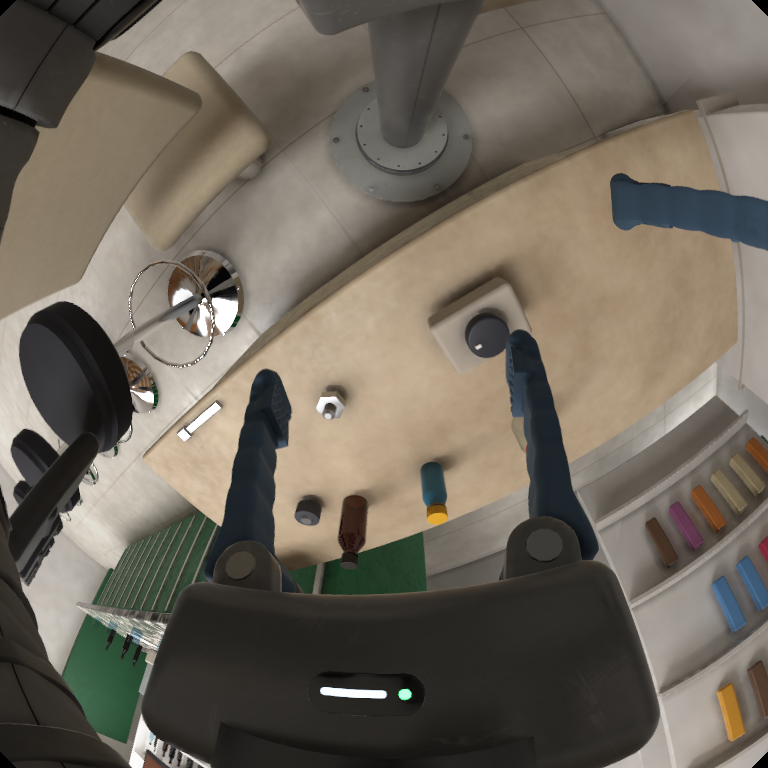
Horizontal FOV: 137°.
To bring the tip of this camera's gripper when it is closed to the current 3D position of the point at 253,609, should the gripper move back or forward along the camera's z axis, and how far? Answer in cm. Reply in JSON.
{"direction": "back", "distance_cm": 12.7}

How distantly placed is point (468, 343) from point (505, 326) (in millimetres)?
54

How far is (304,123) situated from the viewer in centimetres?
94.2

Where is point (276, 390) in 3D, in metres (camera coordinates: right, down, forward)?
(-0.056, 0.003, 0.162)

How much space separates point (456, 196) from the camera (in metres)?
1.093

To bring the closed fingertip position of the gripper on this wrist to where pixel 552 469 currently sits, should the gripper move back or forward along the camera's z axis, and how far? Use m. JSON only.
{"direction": "back", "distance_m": 0.094}

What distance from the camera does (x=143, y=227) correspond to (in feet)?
2.053

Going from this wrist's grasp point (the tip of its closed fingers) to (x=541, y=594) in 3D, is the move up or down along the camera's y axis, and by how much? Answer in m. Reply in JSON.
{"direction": "down", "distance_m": 0.043}

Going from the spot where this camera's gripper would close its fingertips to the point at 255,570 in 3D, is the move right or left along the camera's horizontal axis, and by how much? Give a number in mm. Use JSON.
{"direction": "left", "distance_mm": 38}

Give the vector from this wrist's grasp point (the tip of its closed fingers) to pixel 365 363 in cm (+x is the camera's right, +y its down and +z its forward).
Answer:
(-3.6, -2.8, 35.7)

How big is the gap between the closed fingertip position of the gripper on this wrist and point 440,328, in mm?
265

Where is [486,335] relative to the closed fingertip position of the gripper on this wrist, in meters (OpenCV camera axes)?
(0.128, -0.057, 0.222)

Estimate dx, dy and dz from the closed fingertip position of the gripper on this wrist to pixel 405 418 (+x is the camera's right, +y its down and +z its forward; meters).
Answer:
(0.035, 0.070, 0.411)

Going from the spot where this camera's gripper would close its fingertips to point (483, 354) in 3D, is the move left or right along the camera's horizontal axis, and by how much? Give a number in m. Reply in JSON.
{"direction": "right", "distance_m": 0.128}

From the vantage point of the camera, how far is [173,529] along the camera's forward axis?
2.163m

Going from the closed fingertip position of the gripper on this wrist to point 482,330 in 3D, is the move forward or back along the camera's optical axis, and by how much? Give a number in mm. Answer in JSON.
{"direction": "forward", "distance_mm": 219}

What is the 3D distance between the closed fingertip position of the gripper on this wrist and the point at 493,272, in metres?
0.360

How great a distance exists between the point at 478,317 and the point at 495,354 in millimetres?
56

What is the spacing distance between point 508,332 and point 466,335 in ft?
0.186

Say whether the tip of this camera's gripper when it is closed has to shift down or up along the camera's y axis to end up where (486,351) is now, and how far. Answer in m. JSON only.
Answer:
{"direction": "up", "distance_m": 0.037}
